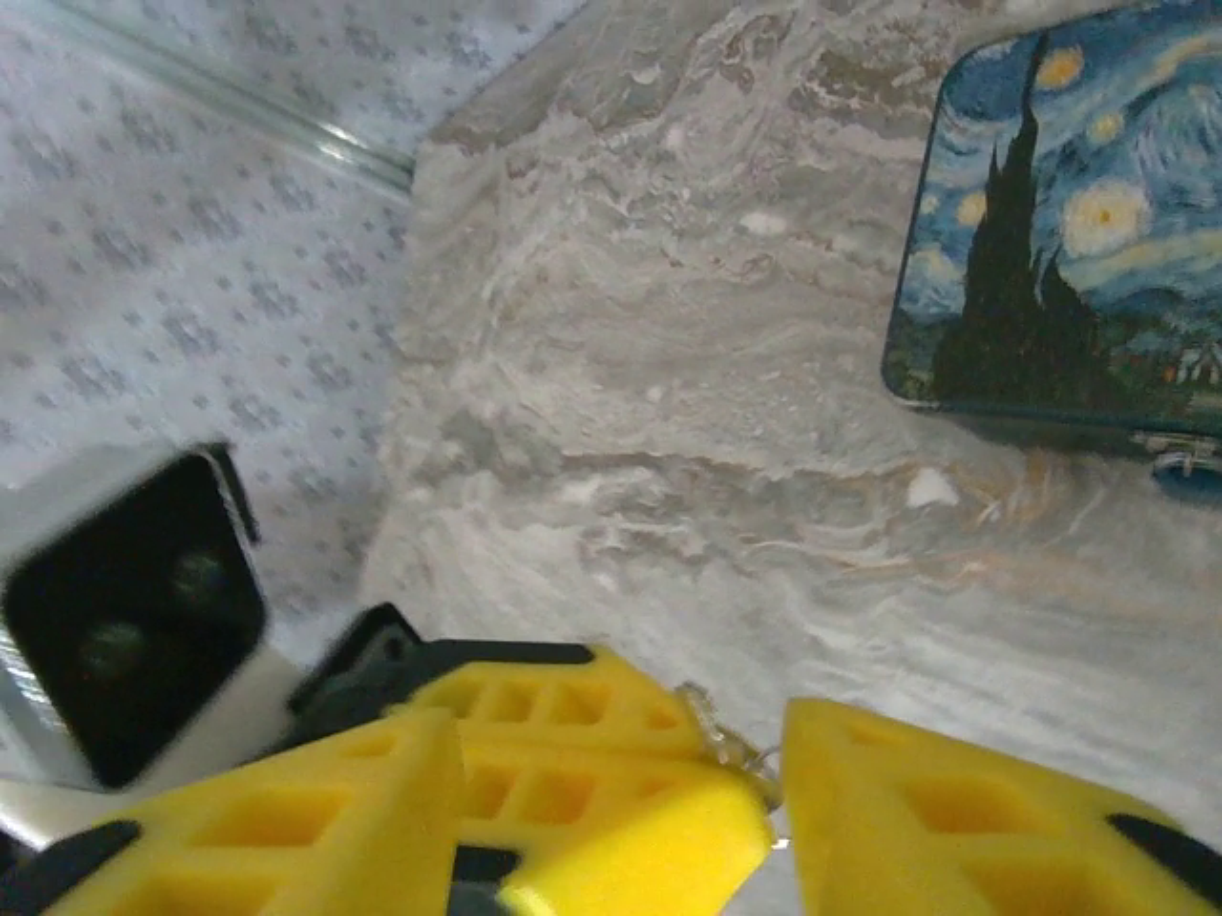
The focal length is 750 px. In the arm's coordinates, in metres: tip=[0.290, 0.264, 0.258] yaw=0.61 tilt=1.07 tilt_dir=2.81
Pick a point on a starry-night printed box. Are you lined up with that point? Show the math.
Starry-night printed box: pixel (1058, 296)
Where the gripper would land, going straight down: (1153, 721)
Error right in the image ≈ 0.022 m (measured parallel to the ground, though from here the point appears left of the landing spot)
Error up in the image ≈ 0.121 m
Image right, in the arm's axes = (cos(yaw), sin(yaw)) = (cos(0.61), sin(0.61)) = (0.820, 0.573)
Image up, in the arm's axes = (-sin(yaw), cos(yaw)) = (-0.573, 0.820)
Move = error right * image right + error up * image up = 0.022 * (0.820, 0.573) + 0.121 * (-0.573, 0.820) = (-0.051, 0.112) m
Target = tip + move = (0.290, 0.264) + (-0.051, 0.112) = (0.239, 0.376) m
Distance to move = sqrt((-0.051)^2 + 0.112^2) = 0.123 m
Lined up (within 0.02 m)? 0.123 >= 0.02, so no
